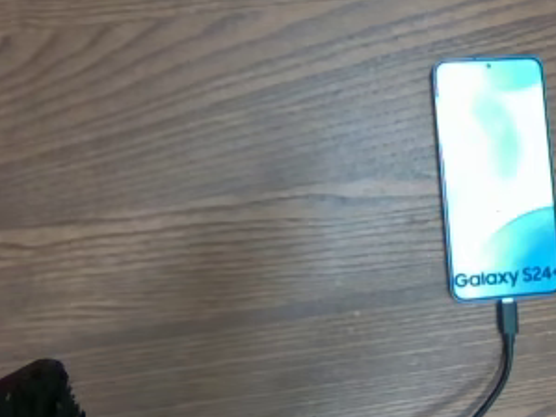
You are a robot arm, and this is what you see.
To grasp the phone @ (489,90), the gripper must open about 7.4 centimetres.
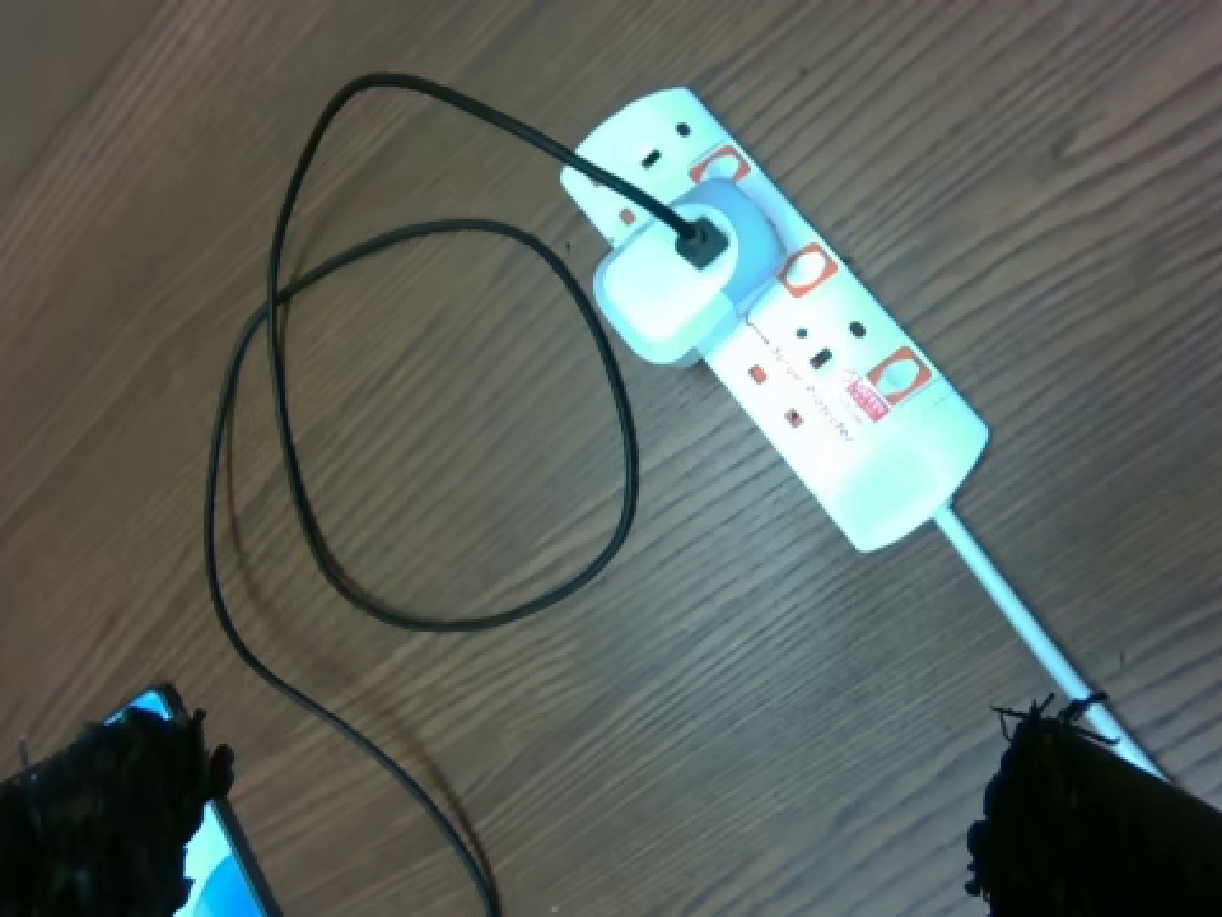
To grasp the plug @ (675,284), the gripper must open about 6.7 centimetres.
